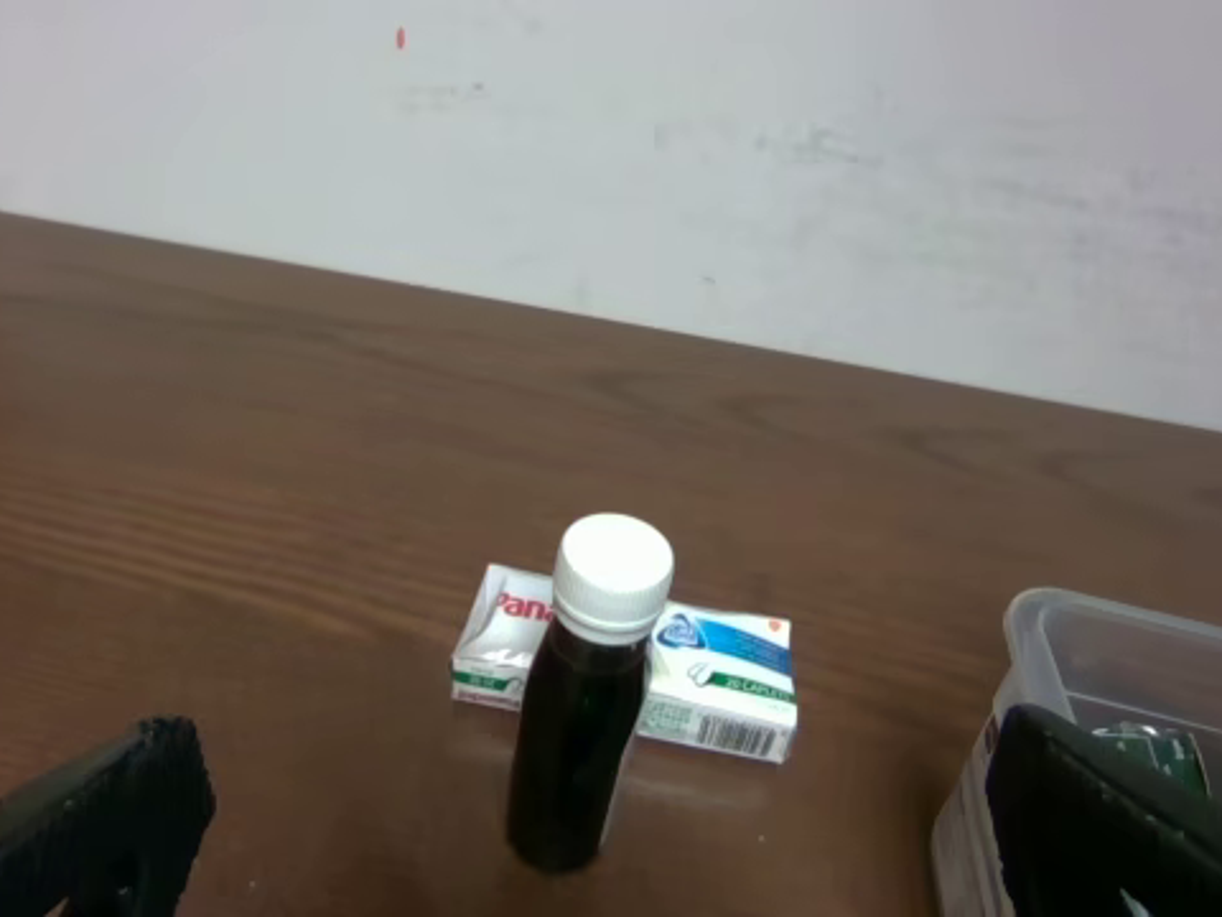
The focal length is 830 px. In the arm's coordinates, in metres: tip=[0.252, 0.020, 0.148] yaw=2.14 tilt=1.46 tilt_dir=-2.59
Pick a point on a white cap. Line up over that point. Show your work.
White cap: pixel (614, 561)
Going straight down, the gripper lands: below the picture
Gap right in the picture ≈ 0.019 m
Gap up in the picture ≈ 0.101 m
Picture right, in the arm's axes = (cos(yaw), sin(yaw)) = (cos(2.14), sin(2.14)) = (-0.539, 0.842)
Picture up, in the arm's axes = (-sin(yaw), cos(yaw)) = (-0.842, -0.539)
Move = gap right · picture right + gap up · picture up = 0.019 · (-0.539, 0.842) + 0.101 · (-0.842, -0.539) = (-0.095, -0.038) m
Goal = tip + move = (0.252, 0.020) + (-0.095, -0.038) = (0.157, -0.018) m
Distance to move = √((-0.095)² + (-0.038)²) = 0.102 m
Lined up to begin with (within 0.02 m)? 0.102 ≥ 0.02, so no
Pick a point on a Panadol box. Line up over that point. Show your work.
Panadol box: pixel (721, 701)
Going straight down, the gripper lands: below the picture
Gap right in the picture ≈ 0.072 m
Gap up in the picture ≈ 0.132 m
Picture right, in the arm's axes = (cos(yaw), sin(yaw)) = (cos(2.14), sin(2.14)) = (-0.539, 0.842)
Picture up, in the arm's axes = (-sin(yaw), cos(yaw)) = (-0.842, -0.539)
Move = gap right · picture right + gap up · picture up = 0.072 · (-0.539, 0.842) + 0.132 · (-0.842, -0.539) = (-0.150, -0.011) m
Goal = tip + move = (0.252, 0.020) + (-0.150, -0.011) = (0.102, 0.009) m
Distance to move = √((-0.150)² + (-0.011)²) = 0.150 m
Lined up to begin with (within 0.02 m)? 0.150 ≥ 0.02, so no
